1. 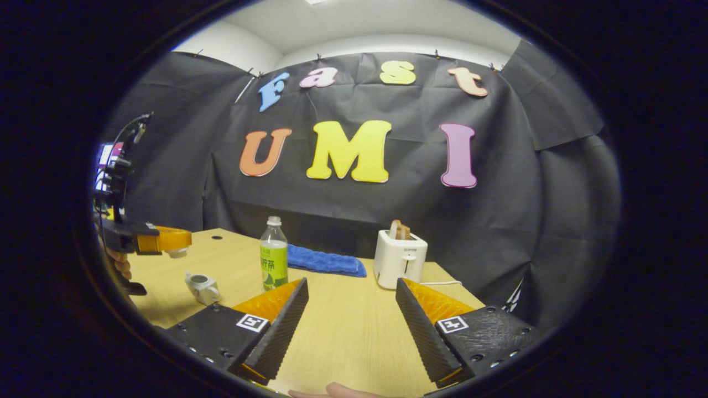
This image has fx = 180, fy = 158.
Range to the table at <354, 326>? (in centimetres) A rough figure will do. Approximately 27 centimeters.
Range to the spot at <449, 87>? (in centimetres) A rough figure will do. About 64 centimeters.
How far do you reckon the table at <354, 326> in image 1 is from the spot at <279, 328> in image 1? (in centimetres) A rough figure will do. approx 28 centimeters
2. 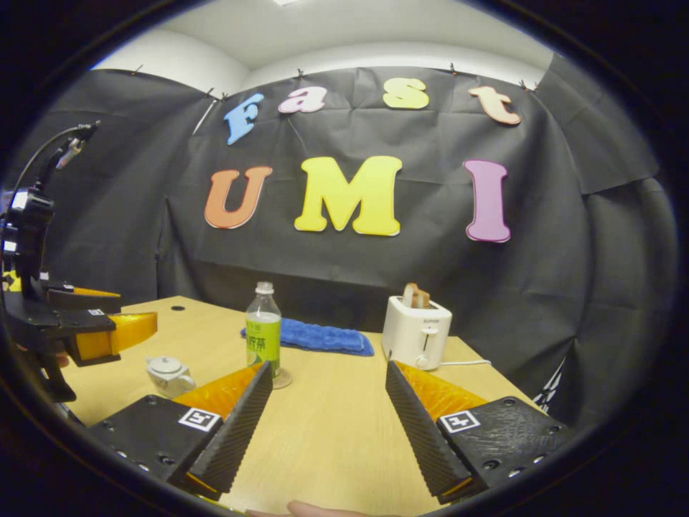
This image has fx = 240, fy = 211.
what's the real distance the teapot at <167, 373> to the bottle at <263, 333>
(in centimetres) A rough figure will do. Roughly 19 centimeters in a straight line.
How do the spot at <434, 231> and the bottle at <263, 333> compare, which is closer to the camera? The bottle at <263, 333> is nearer the lens.
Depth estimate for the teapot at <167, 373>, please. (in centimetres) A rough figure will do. Maybe 23 centimeters.
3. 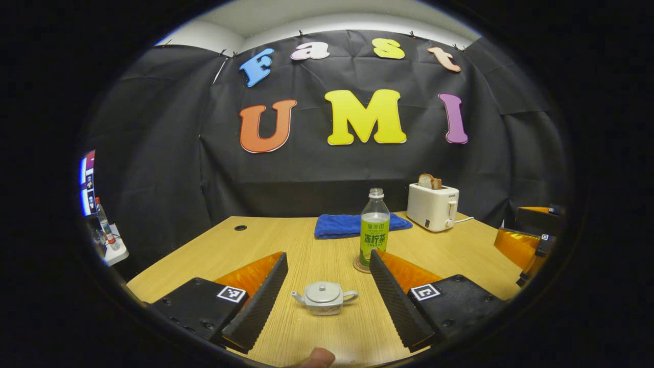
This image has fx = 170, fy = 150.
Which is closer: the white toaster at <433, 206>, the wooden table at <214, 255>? I'd say the wooden table.
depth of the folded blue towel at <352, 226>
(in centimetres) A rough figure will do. Looks like 52 centimeters.
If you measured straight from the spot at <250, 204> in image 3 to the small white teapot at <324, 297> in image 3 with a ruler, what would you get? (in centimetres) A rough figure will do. I'd say 66 centimeters.
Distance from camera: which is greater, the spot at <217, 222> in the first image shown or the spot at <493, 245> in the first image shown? The spot at <217, 222> in the first image shown is more distant.
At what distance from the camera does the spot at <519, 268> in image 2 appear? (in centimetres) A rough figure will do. The depth is 58 centimeters.
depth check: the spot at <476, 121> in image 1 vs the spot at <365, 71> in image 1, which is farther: Probably the spot at <365, 71> in image 1.
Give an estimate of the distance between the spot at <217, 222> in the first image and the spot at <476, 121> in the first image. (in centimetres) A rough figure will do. Approximately 160 centimeters.
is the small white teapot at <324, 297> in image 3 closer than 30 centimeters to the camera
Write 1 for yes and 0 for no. 1
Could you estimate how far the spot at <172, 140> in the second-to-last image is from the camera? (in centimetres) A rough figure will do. Roughly 88 centimeters.
